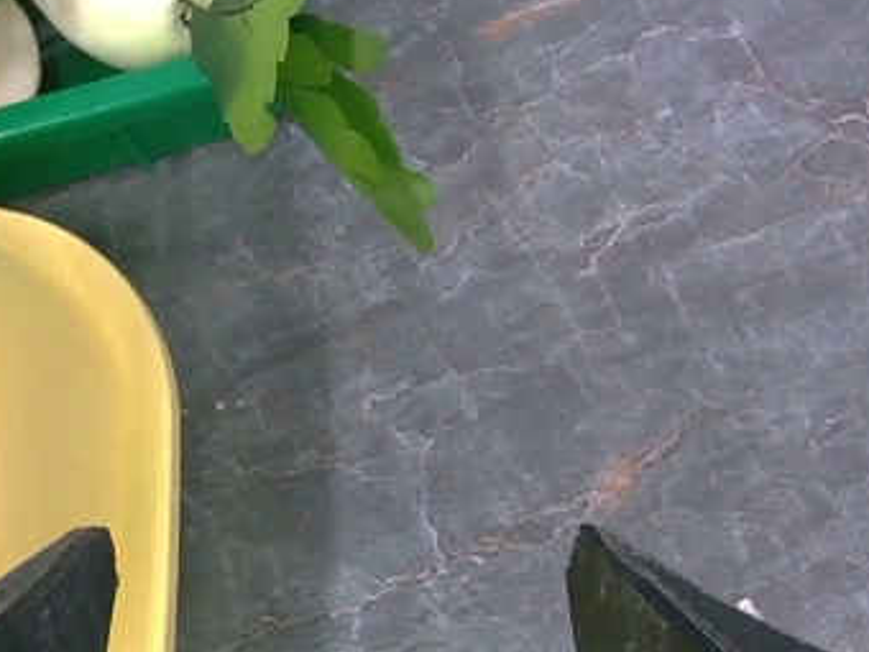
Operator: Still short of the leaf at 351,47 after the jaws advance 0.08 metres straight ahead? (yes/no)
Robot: Yes
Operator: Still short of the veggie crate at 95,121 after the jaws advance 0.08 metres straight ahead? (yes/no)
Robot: Yes
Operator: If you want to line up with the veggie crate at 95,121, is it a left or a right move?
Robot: Left, as far as I can tell.
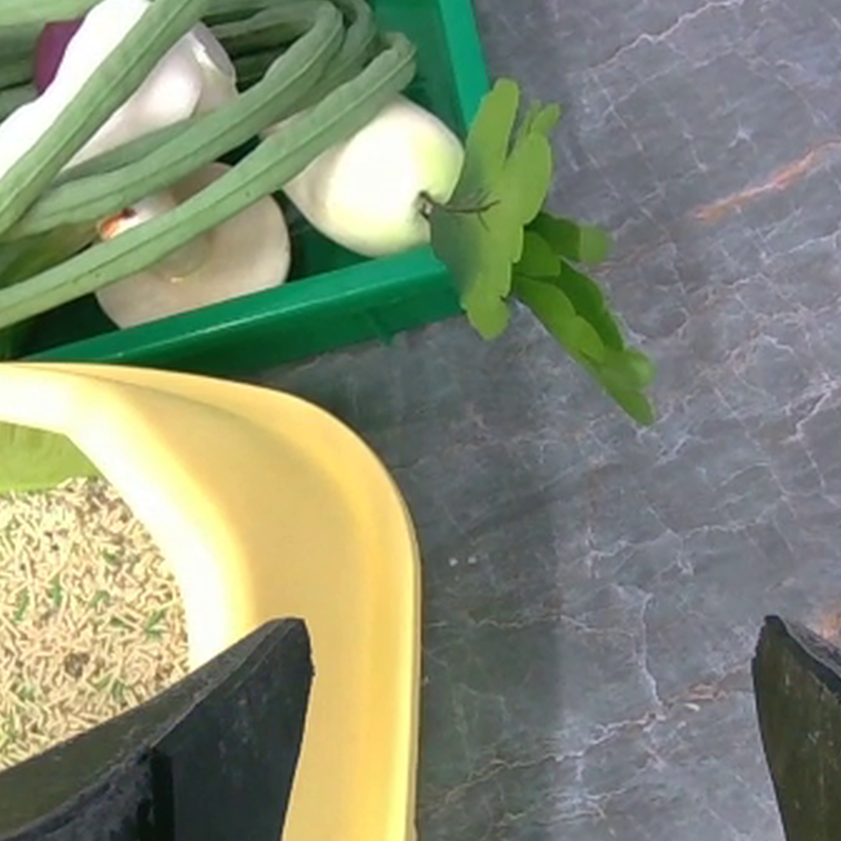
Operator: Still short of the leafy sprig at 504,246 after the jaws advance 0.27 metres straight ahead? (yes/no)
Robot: No
